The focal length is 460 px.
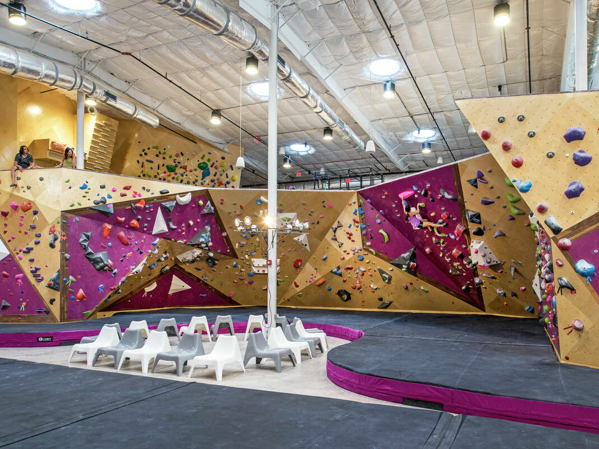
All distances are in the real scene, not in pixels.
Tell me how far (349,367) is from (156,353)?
9.50 ft

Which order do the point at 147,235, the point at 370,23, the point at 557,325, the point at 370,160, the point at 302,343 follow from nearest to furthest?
1. the point at 557,325
2. the point at 302,343
3. the point at 370,23
4. the point at 147,235
5. the point at 370,160

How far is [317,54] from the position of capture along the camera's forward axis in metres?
10.5

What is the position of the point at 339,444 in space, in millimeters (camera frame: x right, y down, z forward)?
(305, 1678, 3488)

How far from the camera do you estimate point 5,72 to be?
31.5 feet

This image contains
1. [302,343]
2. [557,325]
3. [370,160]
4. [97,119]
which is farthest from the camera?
[370,160]

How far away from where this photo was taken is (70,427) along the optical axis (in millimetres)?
3966

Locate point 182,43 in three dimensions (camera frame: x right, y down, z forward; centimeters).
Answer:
(-264, -409, 1045)

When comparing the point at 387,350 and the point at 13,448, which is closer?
the point at 13,448

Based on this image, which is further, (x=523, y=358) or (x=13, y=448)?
(x=523, y=358)

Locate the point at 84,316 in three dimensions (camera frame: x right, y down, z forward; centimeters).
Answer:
(-500, 215, 1086)

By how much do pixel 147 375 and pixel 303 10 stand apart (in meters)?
7.19

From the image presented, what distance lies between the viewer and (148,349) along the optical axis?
6922 mm

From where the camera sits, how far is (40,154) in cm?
1297

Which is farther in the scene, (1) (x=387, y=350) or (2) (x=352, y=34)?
(2) (x=352, y=34)

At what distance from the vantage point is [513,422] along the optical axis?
12.4 feet

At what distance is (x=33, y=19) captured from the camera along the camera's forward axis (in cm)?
981

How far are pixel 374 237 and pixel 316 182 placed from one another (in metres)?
10.1

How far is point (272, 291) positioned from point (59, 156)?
315 inches

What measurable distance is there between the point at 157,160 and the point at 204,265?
4334 millimetres

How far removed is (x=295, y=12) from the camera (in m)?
9.14

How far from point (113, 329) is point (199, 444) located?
440cm

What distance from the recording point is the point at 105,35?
1030cm
